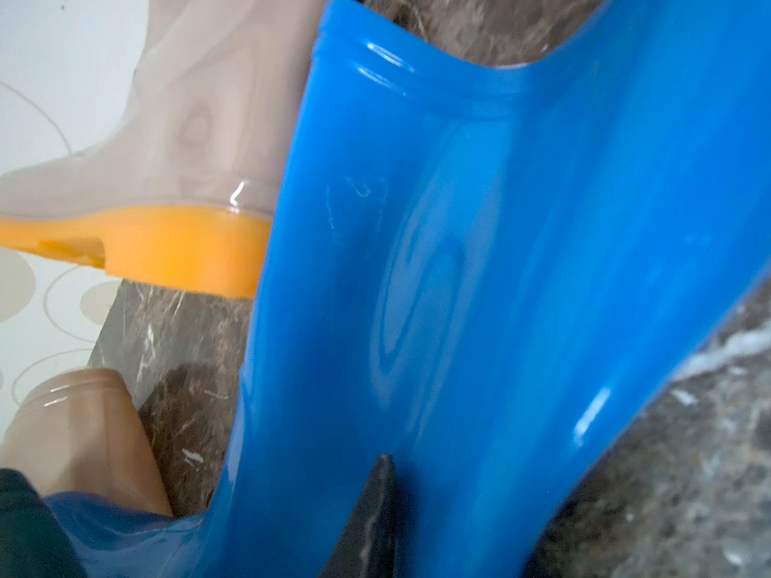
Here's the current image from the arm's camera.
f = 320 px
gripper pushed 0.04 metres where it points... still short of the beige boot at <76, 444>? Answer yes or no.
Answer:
yes
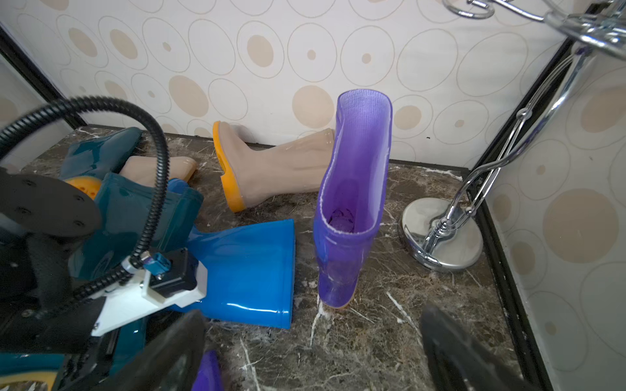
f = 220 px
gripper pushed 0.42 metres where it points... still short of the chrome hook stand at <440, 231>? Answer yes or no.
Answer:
no
